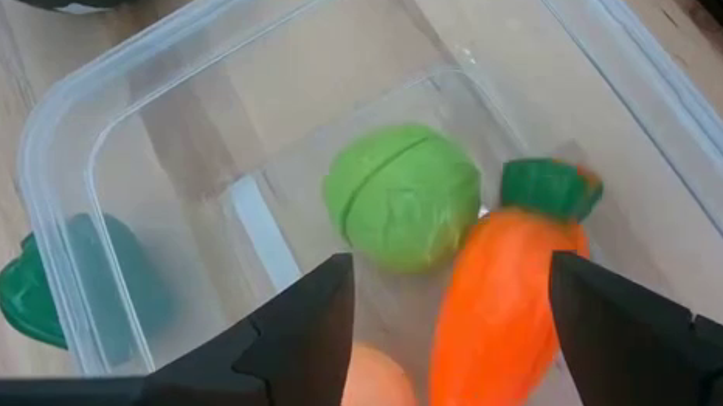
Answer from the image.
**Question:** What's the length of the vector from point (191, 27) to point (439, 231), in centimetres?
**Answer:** 9.8 centimetres.

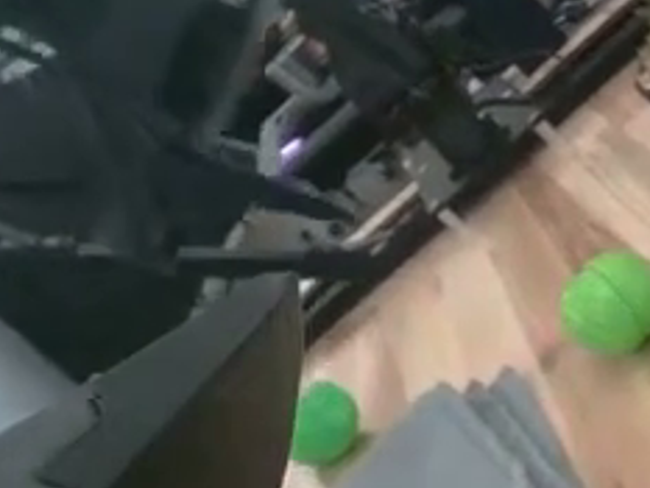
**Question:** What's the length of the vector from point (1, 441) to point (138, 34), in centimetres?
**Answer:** 32.7 centimetres.

